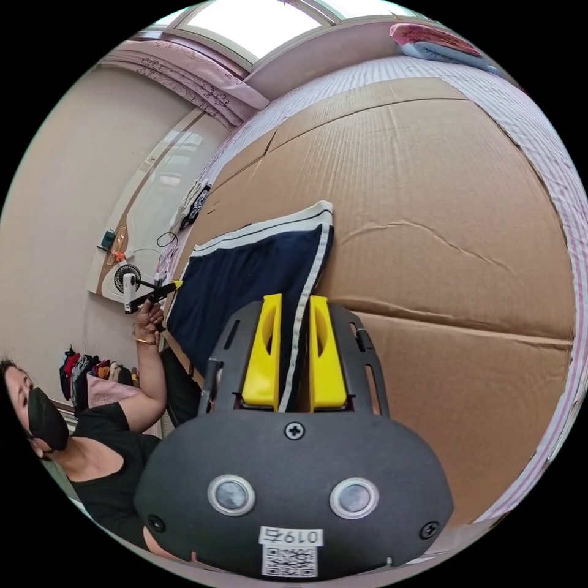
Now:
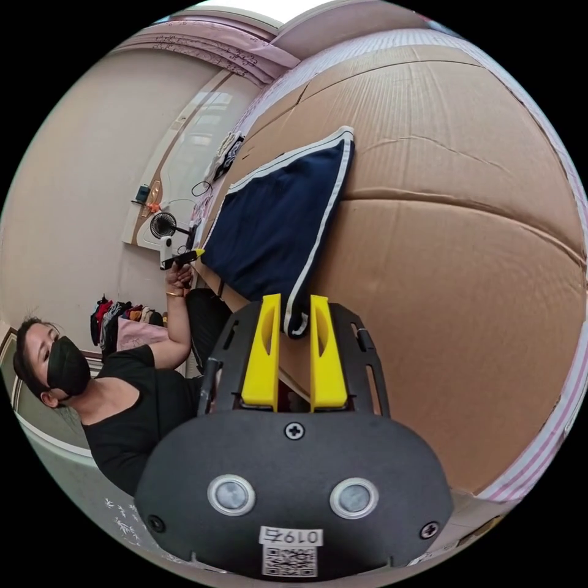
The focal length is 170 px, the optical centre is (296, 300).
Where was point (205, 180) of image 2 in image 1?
[171, 230]
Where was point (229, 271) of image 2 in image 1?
[199, 359]
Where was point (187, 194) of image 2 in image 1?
[152, 244]
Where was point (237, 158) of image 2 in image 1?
[203, 212]
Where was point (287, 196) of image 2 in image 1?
[256, 289]
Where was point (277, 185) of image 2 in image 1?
[245, 265]
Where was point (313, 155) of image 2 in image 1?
[285, 235]
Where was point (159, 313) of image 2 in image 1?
[128, 369]
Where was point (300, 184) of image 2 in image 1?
[270, 275]
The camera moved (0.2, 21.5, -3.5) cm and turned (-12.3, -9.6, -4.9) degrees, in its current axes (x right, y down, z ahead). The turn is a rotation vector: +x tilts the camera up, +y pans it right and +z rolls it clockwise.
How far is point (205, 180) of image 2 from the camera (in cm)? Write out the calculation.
Same point in image 1: (171, 230)
Lens distortion: too large to triangulate
Depth by eye: about 187.5 cm
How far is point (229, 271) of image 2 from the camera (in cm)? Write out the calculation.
Same point in image 1: (199, 359)
Lens distortion: too large to triangulate
Depth by eye: about 78.8 cm
